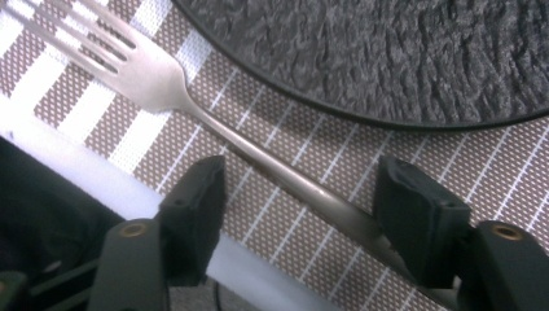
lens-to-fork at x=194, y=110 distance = 4 inches
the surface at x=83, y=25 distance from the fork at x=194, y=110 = 2 inches
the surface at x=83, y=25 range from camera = 4 inches
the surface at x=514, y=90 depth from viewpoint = 3 inches
